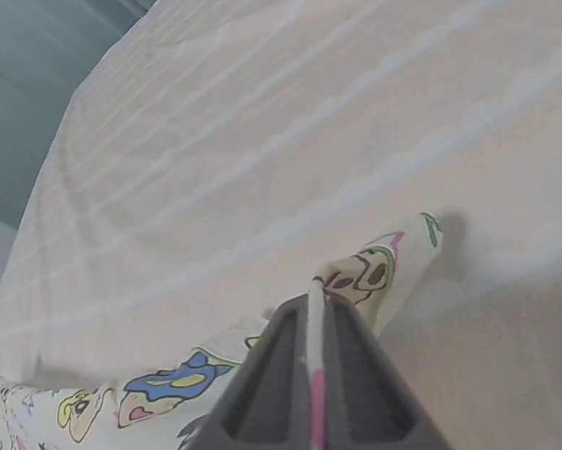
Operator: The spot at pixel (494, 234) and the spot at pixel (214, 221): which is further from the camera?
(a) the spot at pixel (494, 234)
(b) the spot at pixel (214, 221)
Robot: b
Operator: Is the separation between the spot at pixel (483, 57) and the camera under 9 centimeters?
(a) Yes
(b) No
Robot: b
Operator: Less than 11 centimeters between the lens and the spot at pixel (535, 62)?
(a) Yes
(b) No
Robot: b
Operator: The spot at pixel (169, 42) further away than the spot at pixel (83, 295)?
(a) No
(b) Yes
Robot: b
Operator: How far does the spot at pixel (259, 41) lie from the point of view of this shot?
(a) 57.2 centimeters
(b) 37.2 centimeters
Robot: b
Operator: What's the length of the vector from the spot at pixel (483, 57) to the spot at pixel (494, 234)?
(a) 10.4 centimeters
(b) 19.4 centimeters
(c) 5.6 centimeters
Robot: a
